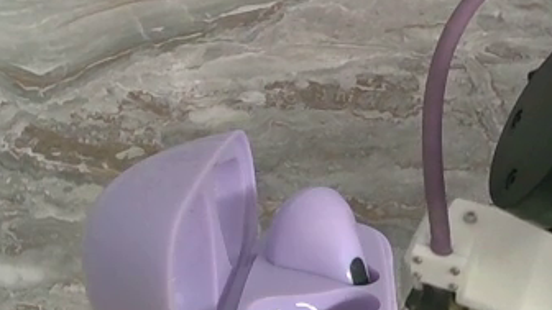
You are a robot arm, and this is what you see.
Input: Hmm, which would you say is smaller in real life, the earbud seen at <312, 233> or the lid seen at <174, 228>?
A) the lid
B) the earbud
Output: B) the earbud
Input: With the earbud seen at <312, 233> as the goal, is the required motion of the lid seen at <174, 228> to the left or to the right in the image?
A) right
B) left
Output: A) right
Input: In the wrist camera image, does the lavender charging case seen at <184, 287> need to be moved right or left to be at the earbud seen at <312, 233>?
A) left
B) right
Output: B) right
